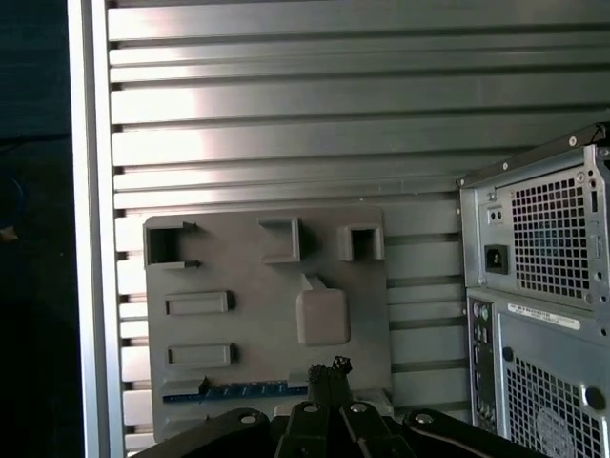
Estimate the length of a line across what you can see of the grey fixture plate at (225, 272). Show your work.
Actual size ≈ 21.6 cm
Opposite edges: (149, 328), (387, 315)
Size in pixels = sqrt((387 - 149)^2 + (328 - 315)^2) = 238 px
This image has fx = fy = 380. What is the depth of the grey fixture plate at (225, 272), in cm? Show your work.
Distance from the camera = focal length * actual size / size in pixels = 380 * 21.6 / 238 = 34.5 cm
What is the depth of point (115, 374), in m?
0.342
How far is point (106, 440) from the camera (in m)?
0.341
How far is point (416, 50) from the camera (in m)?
0.359
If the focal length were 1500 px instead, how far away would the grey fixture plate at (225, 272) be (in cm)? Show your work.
Distance from the camera = focal length * actual size / size in pixels = 1500 * 21.6 / 238 = 136.1 cm
